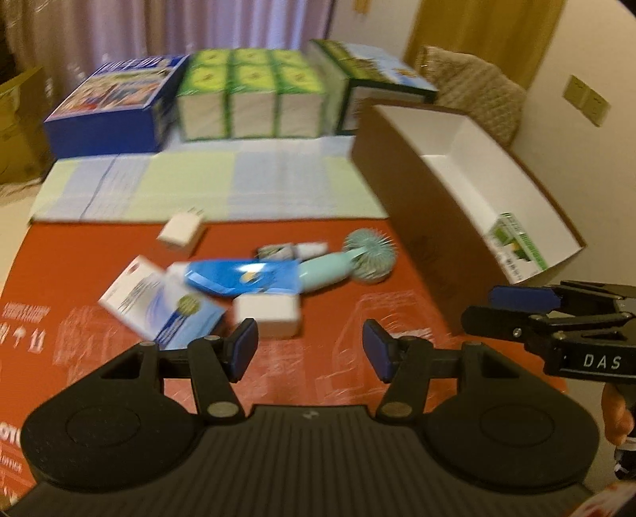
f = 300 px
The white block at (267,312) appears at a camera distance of 0.255 meters.
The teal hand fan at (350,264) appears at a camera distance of 0.330 meters.
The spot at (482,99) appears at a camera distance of 0.665 meters.
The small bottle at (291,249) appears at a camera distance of 0.333 meters.
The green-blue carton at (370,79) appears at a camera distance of 0.441 meters.
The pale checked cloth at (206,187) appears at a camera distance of 0.399 meters.
